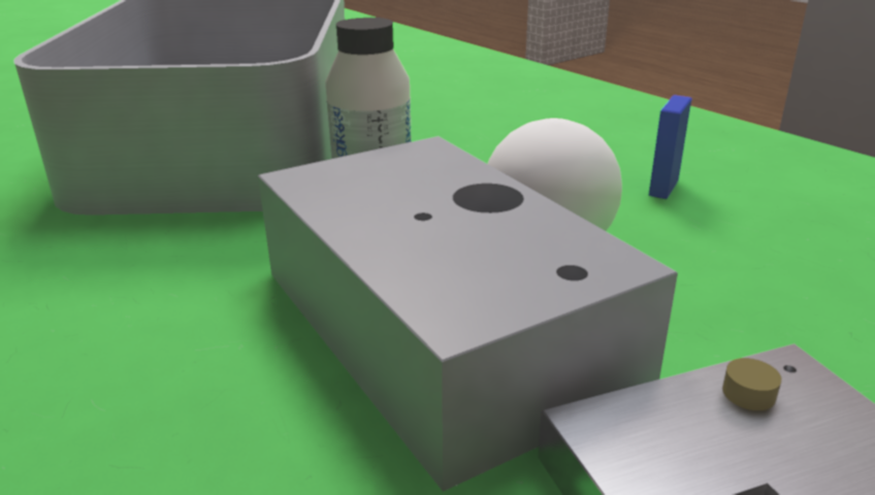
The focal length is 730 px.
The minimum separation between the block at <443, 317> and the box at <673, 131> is 12.3cm.
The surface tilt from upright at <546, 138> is 66°.
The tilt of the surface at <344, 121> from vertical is 0°.
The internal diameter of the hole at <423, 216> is 0.8cm.
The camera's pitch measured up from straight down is 61°.
